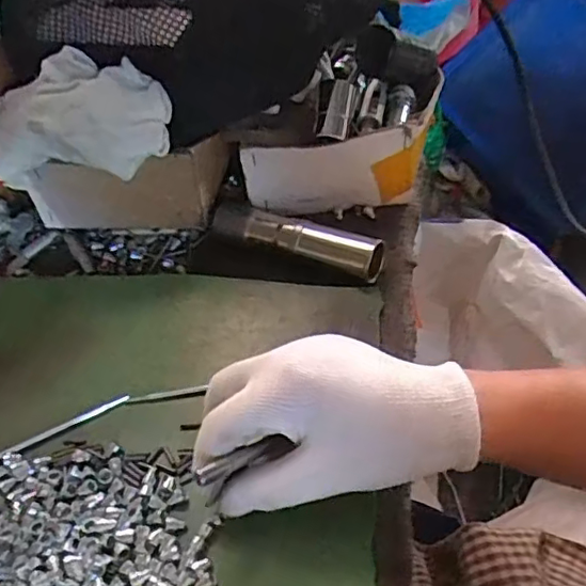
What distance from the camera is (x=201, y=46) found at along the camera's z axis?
0.443 m

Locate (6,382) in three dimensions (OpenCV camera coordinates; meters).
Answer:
(-0.175, 0.056, 0.385)

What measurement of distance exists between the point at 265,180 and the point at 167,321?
0.126 m

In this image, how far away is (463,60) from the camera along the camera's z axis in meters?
0.869

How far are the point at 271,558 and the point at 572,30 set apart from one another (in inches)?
39.37

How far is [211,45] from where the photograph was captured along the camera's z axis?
44.3 cm

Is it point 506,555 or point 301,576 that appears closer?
point 301,576

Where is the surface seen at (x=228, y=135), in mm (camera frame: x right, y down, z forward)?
(-42, -104, 423)

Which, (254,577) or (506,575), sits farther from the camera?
(506,575)

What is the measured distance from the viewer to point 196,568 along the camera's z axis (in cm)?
29.1

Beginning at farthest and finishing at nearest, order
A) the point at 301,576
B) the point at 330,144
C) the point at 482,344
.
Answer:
the point at 482,344, the point at 330,144, the point at 301,576

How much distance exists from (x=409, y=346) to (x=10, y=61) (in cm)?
33.9

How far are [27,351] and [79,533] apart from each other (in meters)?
0.135

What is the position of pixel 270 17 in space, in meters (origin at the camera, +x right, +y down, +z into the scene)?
(-0.015, -0.184, 0.435)

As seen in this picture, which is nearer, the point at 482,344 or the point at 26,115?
the point at 26,115

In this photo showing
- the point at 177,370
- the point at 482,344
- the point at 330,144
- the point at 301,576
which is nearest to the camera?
the point at 301,576

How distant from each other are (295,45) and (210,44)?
5.8 cm

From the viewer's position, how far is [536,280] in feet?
1.931

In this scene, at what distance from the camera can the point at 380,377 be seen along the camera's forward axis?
0.913ft

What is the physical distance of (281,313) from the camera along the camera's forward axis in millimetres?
392

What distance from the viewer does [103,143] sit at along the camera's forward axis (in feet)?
1.294

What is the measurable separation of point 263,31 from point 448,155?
53.4 cm

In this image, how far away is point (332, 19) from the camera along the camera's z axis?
0.438 metres
